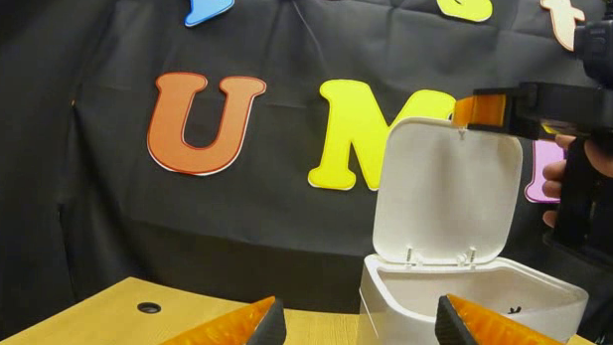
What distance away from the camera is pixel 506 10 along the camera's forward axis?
2.325 feet

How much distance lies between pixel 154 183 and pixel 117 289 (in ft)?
1.056

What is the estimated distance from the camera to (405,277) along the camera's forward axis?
33.5 centimetres

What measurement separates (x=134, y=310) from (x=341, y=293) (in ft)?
1.605

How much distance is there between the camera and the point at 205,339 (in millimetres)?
101

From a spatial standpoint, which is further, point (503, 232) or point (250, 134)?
point (250, 134)

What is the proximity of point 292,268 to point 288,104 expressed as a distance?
42.9 centimetres

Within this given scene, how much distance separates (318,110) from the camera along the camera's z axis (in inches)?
28.48

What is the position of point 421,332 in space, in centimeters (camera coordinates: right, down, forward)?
(7.6, 13.1, 18.9)

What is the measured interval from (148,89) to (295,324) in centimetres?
73.5

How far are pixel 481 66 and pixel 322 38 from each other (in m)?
0.426

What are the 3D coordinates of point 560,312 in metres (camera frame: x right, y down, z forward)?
(0.200, 0.135, 0.173)

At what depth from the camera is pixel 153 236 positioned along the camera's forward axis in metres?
0.719

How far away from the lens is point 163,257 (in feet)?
2.370

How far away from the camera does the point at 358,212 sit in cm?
69.6

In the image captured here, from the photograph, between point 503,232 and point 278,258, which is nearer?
point 503,232

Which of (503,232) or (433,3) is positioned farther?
(433,3)

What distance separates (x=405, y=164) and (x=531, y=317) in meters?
0.216

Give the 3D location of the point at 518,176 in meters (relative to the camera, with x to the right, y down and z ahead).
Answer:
(0.254, 0.006, 0.322)

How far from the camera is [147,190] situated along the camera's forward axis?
721 mm

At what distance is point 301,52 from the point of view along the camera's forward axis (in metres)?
0.736
